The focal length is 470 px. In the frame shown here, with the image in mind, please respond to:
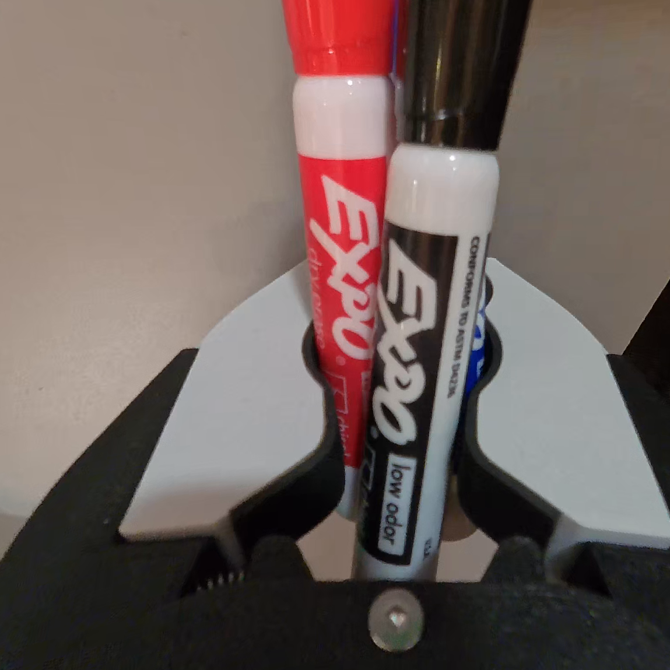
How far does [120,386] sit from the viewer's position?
168mm

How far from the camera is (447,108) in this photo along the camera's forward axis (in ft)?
0.190

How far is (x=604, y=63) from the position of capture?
11.5 cm

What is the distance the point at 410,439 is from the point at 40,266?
0.401 feet

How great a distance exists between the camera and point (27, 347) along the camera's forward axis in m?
0.161

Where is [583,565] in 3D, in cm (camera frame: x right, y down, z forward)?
(3.4, 3.0, 6.0)

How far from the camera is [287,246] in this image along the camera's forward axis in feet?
0.471

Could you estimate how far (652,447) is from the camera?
6.9 cm

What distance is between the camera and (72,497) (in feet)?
0.247

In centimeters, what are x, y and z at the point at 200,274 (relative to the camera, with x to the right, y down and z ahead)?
(-3.8, -2.0, 14.8)

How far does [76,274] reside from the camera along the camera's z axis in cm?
14.9

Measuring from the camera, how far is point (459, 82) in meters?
0.056

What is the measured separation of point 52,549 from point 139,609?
0.016 m

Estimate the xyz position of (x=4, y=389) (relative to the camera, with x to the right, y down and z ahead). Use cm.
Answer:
(-10.1, 1.5, 16.8)

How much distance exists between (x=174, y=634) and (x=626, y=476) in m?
0.061
